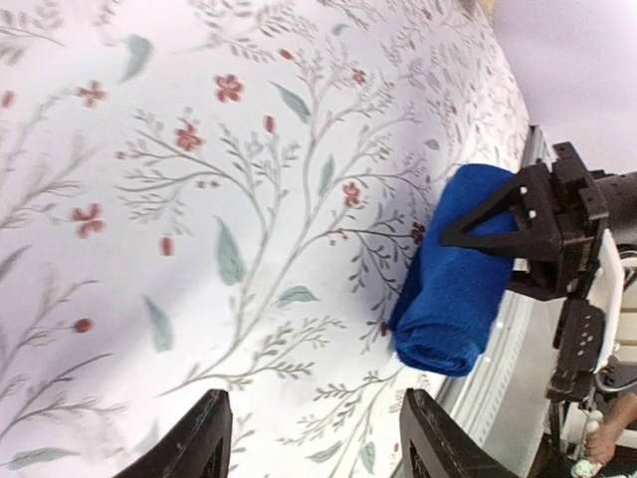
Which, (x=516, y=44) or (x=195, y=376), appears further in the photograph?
(x=516, y=44)

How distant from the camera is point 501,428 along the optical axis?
0.369m

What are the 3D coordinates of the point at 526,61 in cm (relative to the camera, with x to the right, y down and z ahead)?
(40.2, -33.1, 50.5)

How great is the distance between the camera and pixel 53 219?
0.345 ft

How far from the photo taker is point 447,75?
31.2 centimetres

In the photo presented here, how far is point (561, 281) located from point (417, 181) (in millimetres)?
131

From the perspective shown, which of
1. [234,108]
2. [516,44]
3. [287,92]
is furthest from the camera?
[516,44]

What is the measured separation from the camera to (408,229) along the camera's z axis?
0.242 metres

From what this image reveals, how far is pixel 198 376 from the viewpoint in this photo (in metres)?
0.139

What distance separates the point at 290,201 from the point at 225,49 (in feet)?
0.294

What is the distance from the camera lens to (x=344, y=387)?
19.3 centimetres

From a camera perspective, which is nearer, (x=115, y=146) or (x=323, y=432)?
(x=115, y=146)

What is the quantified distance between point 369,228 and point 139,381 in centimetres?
15.8

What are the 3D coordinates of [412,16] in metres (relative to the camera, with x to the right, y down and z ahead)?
(0.097, -0.218, 0.283)

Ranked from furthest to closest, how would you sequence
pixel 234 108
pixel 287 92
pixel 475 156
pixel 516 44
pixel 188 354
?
pixel 516 44 > pixel 475 156 > pixel 287 92 > pixel 234 108 > pixel 188 354

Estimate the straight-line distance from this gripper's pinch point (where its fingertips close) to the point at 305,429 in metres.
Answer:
0.100

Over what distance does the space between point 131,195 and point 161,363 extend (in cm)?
7.3

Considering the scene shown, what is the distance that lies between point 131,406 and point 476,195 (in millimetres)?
236

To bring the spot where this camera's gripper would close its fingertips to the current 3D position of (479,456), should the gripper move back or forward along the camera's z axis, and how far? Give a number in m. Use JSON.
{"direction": "back", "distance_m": 0.038}

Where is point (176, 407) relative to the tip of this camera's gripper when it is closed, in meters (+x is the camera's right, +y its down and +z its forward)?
(-0.063, 0.026, 0.037)

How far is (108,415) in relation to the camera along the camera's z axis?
0.111 m

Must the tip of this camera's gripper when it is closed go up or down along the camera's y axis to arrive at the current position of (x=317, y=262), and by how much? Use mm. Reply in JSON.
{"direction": "up", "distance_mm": 36}

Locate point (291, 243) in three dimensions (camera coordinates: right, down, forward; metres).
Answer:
(-0.013, 0.005, 0.177)

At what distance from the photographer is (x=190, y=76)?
5.69 inches

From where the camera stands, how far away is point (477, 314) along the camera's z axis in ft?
0.570

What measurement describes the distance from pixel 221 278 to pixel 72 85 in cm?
11.1
